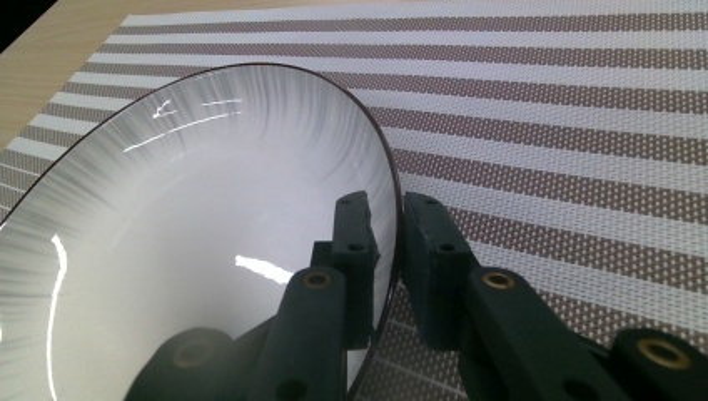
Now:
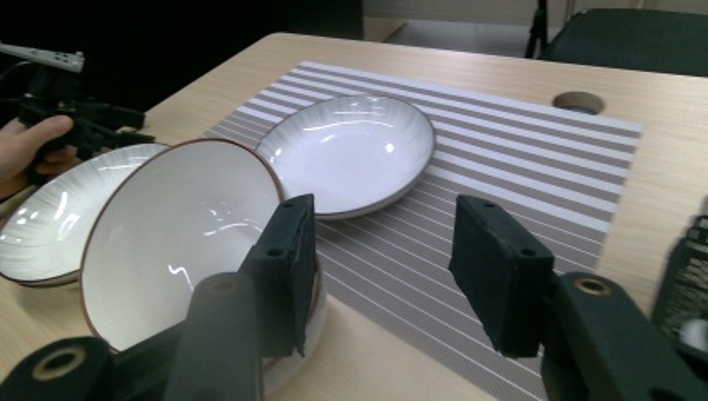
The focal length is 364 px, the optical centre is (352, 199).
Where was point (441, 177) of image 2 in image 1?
hidden
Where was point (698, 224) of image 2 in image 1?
out of view
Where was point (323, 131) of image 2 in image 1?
[143, 176]
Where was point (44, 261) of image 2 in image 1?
out of view
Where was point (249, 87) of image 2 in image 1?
[35, 92]
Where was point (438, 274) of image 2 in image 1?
out of view
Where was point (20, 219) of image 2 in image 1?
out of view
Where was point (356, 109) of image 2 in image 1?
[201, 109]
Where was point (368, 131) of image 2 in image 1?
[237, 155]
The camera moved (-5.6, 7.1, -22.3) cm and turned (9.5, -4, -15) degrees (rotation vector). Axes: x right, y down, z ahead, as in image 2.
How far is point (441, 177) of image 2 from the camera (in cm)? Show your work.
Match in image 1: hidden, so can't triangulate
Depth ≈ 34.4 cm
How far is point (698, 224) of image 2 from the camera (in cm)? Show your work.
Match in image 1: out of view, so can't triangulate
Depth ≈ 18.9 cm
